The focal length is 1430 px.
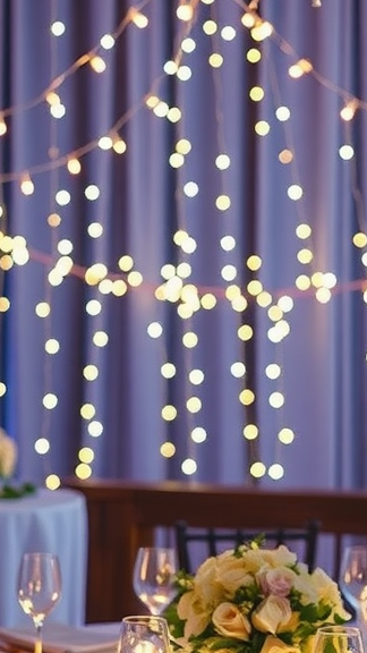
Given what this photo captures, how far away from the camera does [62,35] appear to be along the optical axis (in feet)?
18.7

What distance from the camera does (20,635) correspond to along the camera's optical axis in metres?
2.53

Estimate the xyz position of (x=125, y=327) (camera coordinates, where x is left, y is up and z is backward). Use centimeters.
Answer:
(23, 0, -564)

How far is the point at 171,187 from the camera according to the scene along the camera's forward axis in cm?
569

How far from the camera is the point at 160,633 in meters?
1.80

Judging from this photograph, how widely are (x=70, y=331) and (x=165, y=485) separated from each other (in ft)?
4.66

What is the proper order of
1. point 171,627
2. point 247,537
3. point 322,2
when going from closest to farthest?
point 171,627 → point 247,537 → point 322,2

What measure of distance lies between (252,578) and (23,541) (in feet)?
7.21

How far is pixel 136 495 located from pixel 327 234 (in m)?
1.55

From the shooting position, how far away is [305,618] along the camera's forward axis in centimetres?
198

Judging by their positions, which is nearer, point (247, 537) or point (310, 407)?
point (247, 537)

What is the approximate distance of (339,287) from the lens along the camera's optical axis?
5.49 meters

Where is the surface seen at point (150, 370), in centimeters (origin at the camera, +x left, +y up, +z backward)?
(13, -17, -560)

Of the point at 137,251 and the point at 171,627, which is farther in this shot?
the point at 137,251

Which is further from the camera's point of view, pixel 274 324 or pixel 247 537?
pixel 274 324

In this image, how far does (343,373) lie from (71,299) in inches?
44.0

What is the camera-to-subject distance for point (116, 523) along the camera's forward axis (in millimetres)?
4470

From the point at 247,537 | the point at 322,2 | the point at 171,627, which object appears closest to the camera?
the point at 171,627

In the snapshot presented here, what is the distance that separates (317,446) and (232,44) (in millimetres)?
1595

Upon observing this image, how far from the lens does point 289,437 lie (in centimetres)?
557

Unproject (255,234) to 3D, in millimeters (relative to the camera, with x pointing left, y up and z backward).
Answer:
(-280, 359, -5564)

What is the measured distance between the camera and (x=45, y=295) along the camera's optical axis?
569cm

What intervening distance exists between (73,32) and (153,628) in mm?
4236
